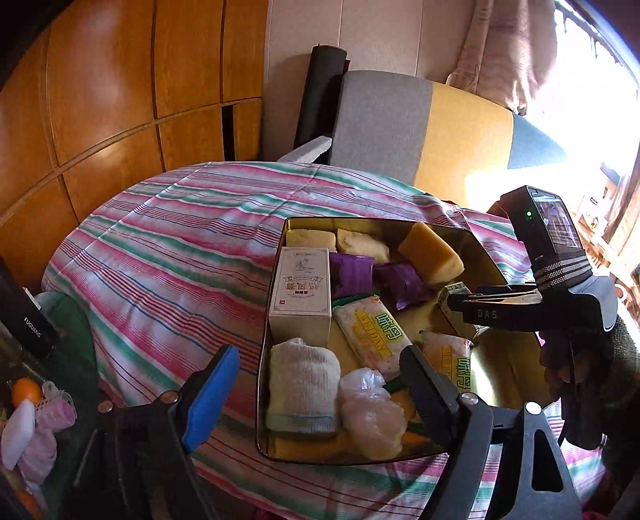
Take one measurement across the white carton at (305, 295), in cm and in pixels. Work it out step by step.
True size ≈ 5.1 cm
Edges: (271, 294), (330, 297)
Apparent size = sqrt((330 - 271)^2 + (297 - 294)^2) = 59 px
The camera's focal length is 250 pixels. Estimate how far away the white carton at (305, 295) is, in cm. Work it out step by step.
Distance from the camera = focal length * true size / apparent size = 250 * 5.1 / 59 = 21.6 cm
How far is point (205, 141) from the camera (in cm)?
85.4
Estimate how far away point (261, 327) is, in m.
0.250
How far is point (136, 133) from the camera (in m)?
0.520
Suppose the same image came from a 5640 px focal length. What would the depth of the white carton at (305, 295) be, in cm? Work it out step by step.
Distance from the camera = focal length * true size / apparent size = 5640 * 5.1 / 59 = 487.5 cm
